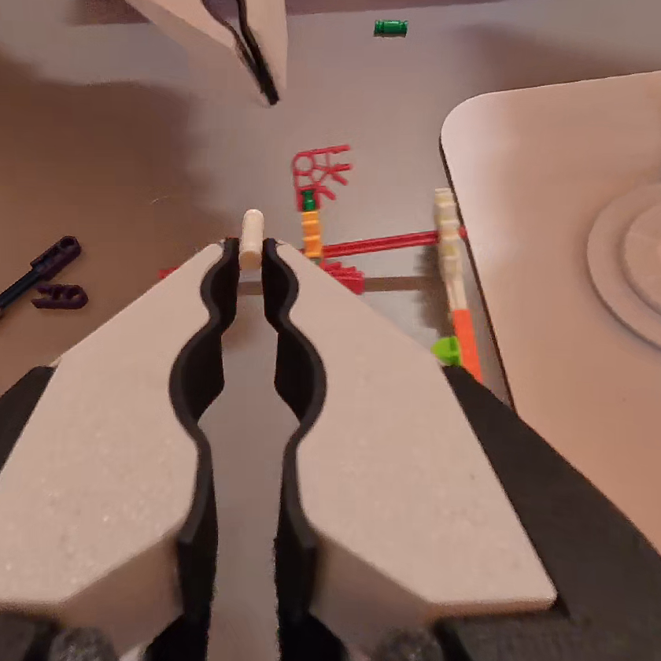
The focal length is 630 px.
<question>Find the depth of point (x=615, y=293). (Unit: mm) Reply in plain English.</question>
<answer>That's 268mm.</answer>
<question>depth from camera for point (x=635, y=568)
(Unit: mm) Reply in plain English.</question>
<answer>That's 73mm.</answer>
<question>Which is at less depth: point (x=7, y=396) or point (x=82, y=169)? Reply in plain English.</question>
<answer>Looks like point (x=7, y=396).</answer>
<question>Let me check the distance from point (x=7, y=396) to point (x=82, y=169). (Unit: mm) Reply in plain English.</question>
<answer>roughly 259mm</answer>
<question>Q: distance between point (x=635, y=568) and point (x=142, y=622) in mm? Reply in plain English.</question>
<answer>My estimate is 53mm.</answer>
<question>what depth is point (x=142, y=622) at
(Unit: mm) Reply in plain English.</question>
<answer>Around 69mm.</answer>
